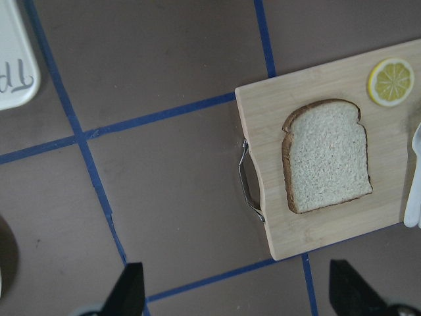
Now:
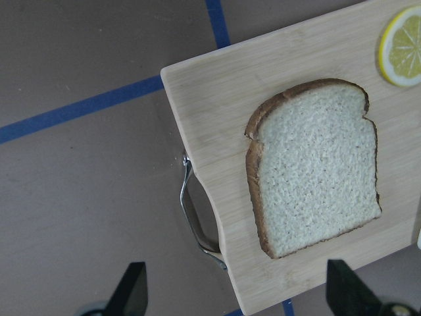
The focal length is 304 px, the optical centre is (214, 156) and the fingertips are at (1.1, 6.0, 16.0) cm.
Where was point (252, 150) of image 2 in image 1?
[286, 139]
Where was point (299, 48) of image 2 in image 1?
[317, 80]
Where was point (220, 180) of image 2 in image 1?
[265, 157]
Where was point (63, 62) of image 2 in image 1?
[183, 82]
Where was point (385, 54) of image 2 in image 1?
[372, 86]
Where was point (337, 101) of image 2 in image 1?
[340, 112]
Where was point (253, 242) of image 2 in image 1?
[283, 203]
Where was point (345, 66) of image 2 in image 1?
[346, 91]
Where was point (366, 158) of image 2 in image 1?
[360, 150]
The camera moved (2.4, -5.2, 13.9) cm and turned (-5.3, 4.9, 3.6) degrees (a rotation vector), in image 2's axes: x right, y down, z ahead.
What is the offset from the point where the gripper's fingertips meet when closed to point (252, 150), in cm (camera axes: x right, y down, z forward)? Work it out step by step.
Same point in image 1: (286, 139)
Lens distortion: small
With the camera's turn undone = (286, 139) rotated by (5.3, -4.9, -3.6) degrees = (258, 107)
Parallax in y = 107 − 150 = -43 px
Pixels from centre = 107 − 156 = -49 px
Depth = (focal length × move down − pixels from centre × move ahead) ÷ parallax = (304 × (-5.2) − (-49) × 13.9) ÷ (-43) = (-1580.8 − (-681.1)) ÷ (-43) = -899.7 ÷ (-43) = 20.9 cm
Right of the camera = (x − centre x) × depth ÷ focal length = (252 − 214) × 20.9 ÷ 304 = 2.6 cm
Down from the camera = (y − centre y) × depth ÷ focal length = (150 − 156) × 20.9 ÷ 304 = -0.4 cm
From the fingertips = (right, down, depth) − fingertips = (2.6, -0.4, 20.9) − (1.1, 6.0, 16.0) = (1.5, -6.4, 4.9) cm
Between the fingers? no
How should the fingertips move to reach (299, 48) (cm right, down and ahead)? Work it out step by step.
Same point in image 1: (317, 80)
Lens distortion: small, but the shift is too small to rely on once the turn is undone
Depth ≈ 20.5 cm
Right of the camera = (x − centre x) × depth ÷ focal length = (299 − 214) × 20.5 ÷ 304 = 5.7 cm
Down from the camera = (y − centre y) × depth ÷ focal length = (48 − 156) × 20.5 ÷ 304 = -7.3 cm
From the fingertips = (right, down, depth) − fingertips = (5.7, -7.3, 20.5) − (1.1, 6.0, 16.0) = (4.6, -13.3, 4.5) cm
Between the fingers? no
